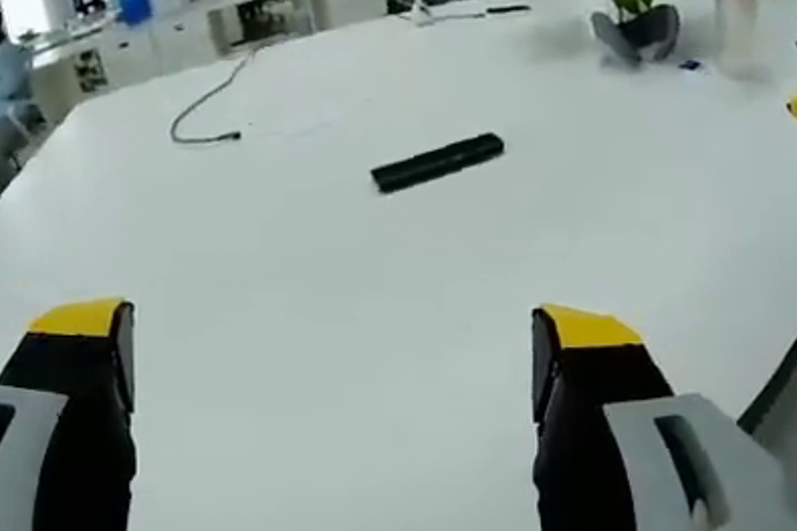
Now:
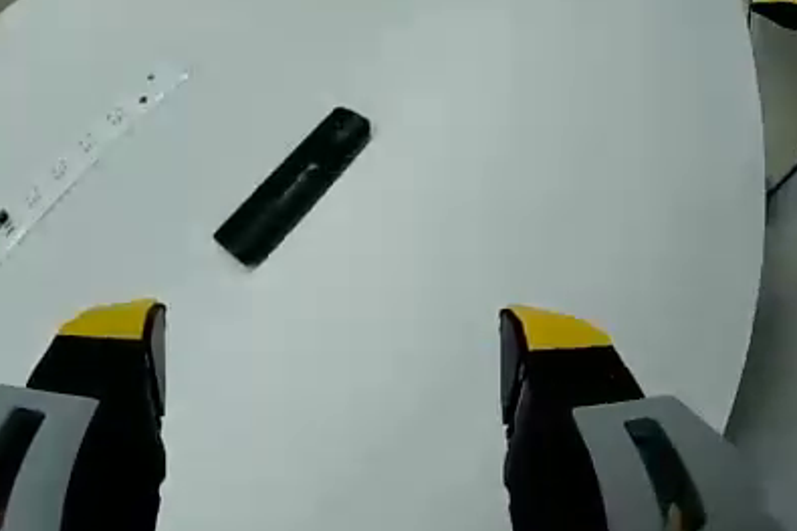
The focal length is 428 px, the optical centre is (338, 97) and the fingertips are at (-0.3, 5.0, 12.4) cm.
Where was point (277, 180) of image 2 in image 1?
[429, 157]
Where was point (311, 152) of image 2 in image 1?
[460, 149]
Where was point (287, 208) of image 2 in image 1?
[427, 172]
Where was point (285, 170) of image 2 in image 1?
[437, 153]
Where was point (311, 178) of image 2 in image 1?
[451, 162]
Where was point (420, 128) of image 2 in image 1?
[540, 158]
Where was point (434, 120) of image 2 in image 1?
[552, 156]
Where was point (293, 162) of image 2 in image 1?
[445, 151]
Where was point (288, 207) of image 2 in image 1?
[428, 171]
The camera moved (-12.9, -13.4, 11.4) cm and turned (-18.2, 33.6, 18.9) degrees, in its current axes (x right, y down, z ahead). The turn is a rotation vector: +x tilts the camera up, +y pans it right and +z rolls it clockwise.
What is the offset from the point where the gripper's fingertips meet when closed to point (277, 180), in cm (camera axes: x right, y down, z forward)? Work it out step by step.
In image 1: (429, 157)
Lens distortion: small
Corrected for the turn = (429, 157) rotated by (18.2, -33.6, -18.9) degrees = (162, 27)
Parallax in y = 27 − 180 = -153 px
Pixels from centre = 27 − 97 = -70 px
Depth = (focal length × move down − pixels from centre × move ahead) ÷ parallax = (428 × (-13.4) − (-70) × 11.4) ÷ (-153) = (-5735.2 − (-798)) ÷ (-153) = -4937.2 ÷ (-153) = 32.3 cm
Right of the camera ≈ -4.7 cm
Down from the camera ≈ 6.4 cm
Offset = (right, down, depth) − fingertips = (-4.7, 6.4, 32.3) − (-0.3, 5.0, 12.4) = (-4.4, 1.4, 19.9) cm
Would closing now pinch that exact spot? no
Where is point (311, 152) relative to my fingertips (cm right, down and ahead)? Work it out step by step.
In image 1: (460, 149)
Lens distortion: small
Corrected for the turn = (460, 149) rotated by (18.2, -33.6, -18.9) degrees = (191, 10)
Parallax in y = 10 − 152 = -142 px
Pixels from centre = 10 − 97 = -87 px
Depth = (focal length × move down − pixels from centre × move ahead) ÷ parallax = (428 × (-13.4) − (-87) × 11.4) ÷ (-142) = (-5735.2 − (-991.8)) ÷ (-142) = -4743.4 ÷ (-142) = 33.4 cm
Right of the camera = (x − centre x) × depth ÷ focal length = (311 − 338) × 33.4 ÷ 428 = -2.1 cm
Down from the camera = (y − centre y) × depth ÷ focal length = (152 − 97) × 33.4 ÷ 428 = 4.3 cm
Offset = (right, down, depth) − fingertips = (-2.1, 4.3, 33.4) − (-0.3, 5.0, 12.4) = (-1.8, -0.7, 21.0) cm
Would closing now pinch that exact spot? no
